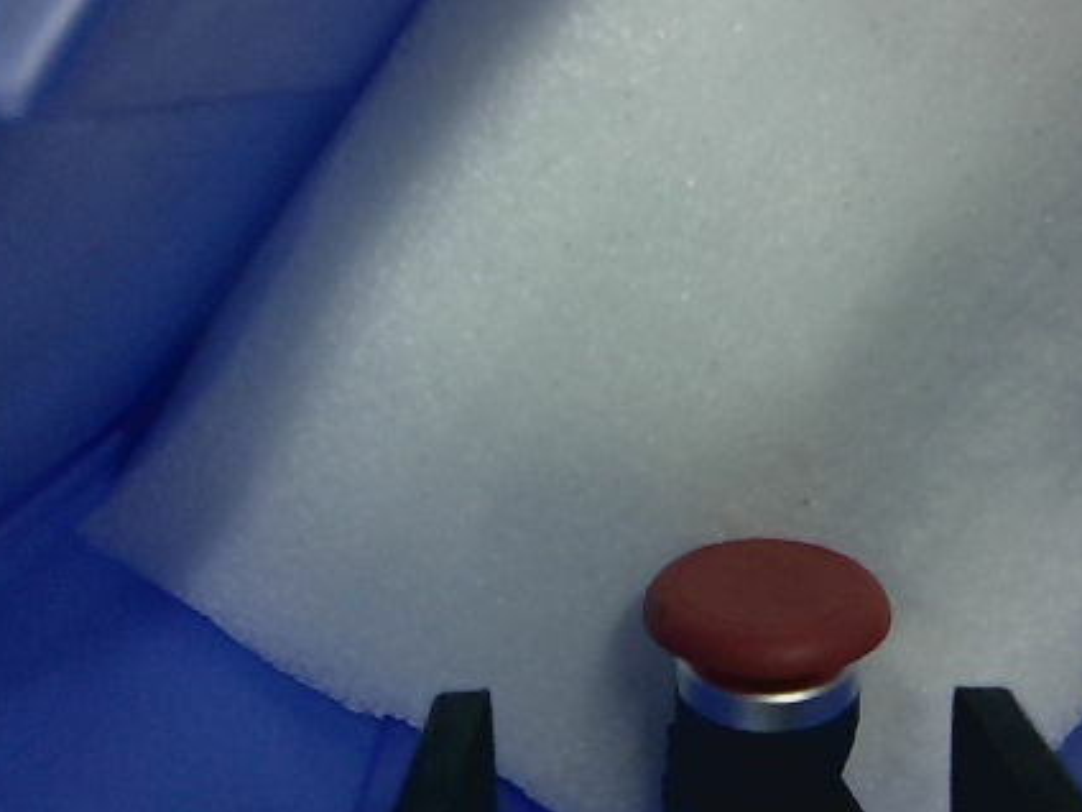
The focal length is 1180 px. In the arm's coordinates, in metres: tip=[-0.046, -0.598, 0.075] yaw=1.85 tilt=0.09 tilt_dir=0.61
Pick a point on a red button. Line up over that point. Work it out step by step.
Red button: pixel (766, 611)
Spot straight below the gripper: (705, 679)
Gap right in the image ~ 0.011 m
Gap up in the image ~ 0.008 m
Image right, in the arm's axes = (cos(yaw), sin(yaw)) = (cos(1.85), sin(1.85)) = (-0.276, 0.961)
Image up, in the arm's axes = (-sin(yaw), cos(yaw)) = (-0.961, -0.276)
Move = gap right * image right + gap up * image up = 0.011 * (-0.276, 0.961) + 0.008 * (-0.961, -0.276) = (-0.011, 0.008) m
New position = tip + move = (-0.046, -0.598) + (-0.011, 0.008) = (-0.057, -0.590) m
Distance to move = sqrt((-0.011)**2 + 0.008**2) = 0.014 m
Lined up already (within 0.02 m)? 0.014 < 0.02, so yes
